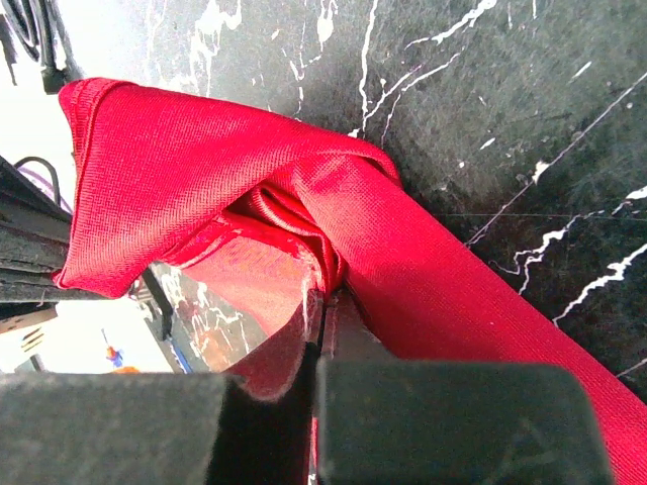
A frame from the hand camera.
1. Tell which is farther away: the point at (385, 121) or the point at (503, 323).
the point at (385, 121)
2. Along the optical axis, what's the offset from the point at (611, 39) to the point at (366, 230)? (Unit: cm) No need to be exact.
about 4 cm
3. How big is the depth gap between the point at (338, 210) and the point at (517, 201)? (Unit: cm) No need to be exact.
about 2 cm
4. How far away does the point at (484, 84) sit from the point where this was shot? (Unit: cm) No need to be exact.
about 9 cm
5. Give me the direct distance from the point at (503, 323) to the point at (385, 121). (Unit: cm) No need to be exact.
about 6 cm
